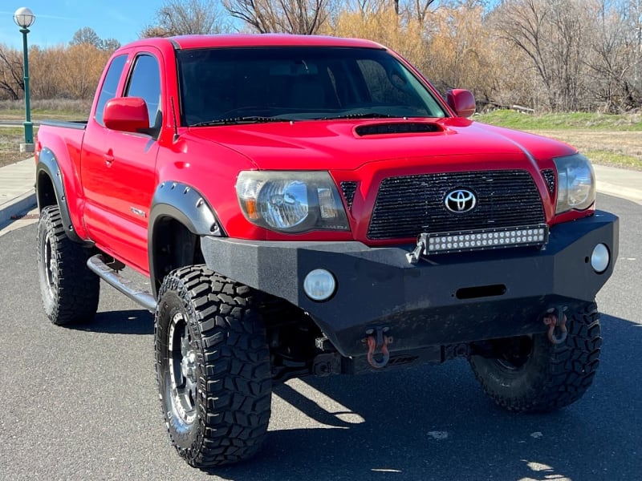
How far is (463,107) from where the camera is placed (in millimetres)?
5340

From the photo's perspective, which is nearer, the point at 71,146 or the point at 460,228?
the point at 460,228

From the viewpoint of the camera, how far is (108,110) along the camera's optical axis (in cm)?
454

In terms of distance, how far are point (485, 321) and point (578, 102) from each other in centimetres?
3836

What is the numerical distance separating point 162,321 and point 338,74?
1.87 meters

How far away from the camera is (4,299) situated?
24.0ft

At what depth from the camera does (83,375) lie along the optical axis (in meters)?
5.33

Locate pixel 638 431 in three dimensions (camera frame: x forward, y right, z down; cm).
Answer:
(433, 155, 93)

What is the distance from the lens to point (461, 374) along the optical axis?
5305 millimetres

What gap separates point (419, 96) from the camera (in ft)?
17.2

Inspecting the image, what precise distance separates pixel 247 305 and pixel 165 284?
499 millimetres

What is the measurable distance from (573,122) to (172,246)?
3090cm

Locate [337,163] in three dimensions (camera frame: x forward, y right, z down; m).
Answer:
(3.62, 0.07, -0.32)

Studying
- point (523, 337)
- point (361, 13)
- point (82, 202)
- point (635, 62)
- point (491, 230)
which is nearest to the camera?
point (491, 230)

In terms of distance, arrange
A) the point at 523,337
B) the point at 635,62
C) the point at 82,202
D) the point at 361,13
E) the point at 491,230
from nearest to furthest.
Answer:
the point at 491,230, the point at 523,337, the point at 82,202, the point at 635,62, the point at 361,13

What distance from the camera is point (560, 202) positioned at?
3990 mm

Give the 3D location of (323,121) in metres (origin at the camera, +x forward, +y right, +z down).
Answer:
(4.53, 0.01, -0.61)

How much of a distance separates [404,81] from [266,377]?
2.36 m

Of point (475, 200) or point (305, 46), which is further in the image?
point (305, 46)

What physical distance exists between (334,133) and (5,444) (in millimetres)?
2153

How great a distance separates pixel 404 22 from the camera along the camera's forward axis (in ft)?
164

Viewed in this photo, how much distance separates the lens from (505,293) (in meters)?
3.66
